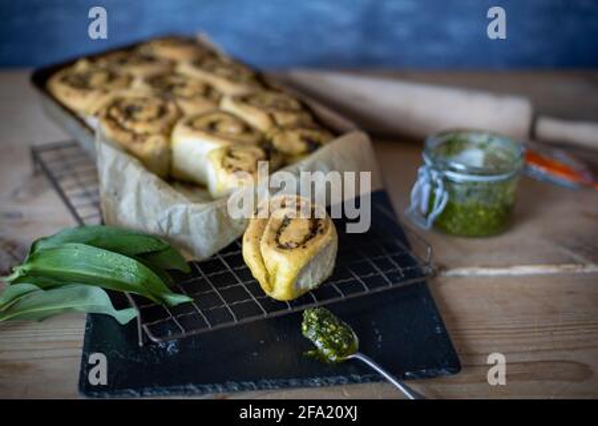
(1) Could you tell me the width of the baked bun swirl at x=290, y=246 in millimetres?
Solution: about 73 millimetres
(2) How far is the glass jar at x=467, y=183 from the baking tray at x=83, y=125 in millimetres?
Solution: about 331 millimetres
(3) Out of the spoon at x=343, y=345 and the baking tray at x=83, y=125, which one is the farther away?
Solution: the baking tray
(4) camera to the parchment paper at x=194, y=201 distance pls
Answer in millimetres.
Solution: about 828 millimetres
(5) Does the glass jar at x=467, y=183 fit in 70 millimetres of space side to side? Write 1 for yes and 0 for no.
Solution: 0
(6) Using depth, how far is the parchment paper at x=194, y=201 from the baked bun swirl at x=290, y=246 in millimetres?
Solution: about 119 millimetres
